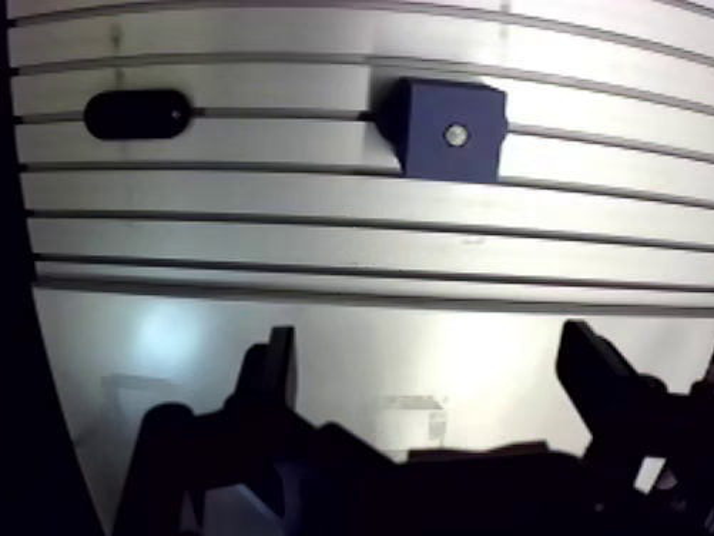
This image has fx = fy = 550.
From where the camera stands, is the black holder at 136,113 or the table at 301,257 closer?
The black holder
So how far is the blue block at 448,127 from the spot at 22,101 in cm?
Roughly 40.4 centimeters
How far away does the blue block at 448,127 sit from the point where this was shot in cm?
Roughly 40.3 centimeters
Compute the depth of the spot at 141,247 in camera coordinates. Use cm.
Roughly 51.5 centimeters
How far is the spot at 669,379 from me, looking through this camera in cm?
Roughly 57.8 centimeters
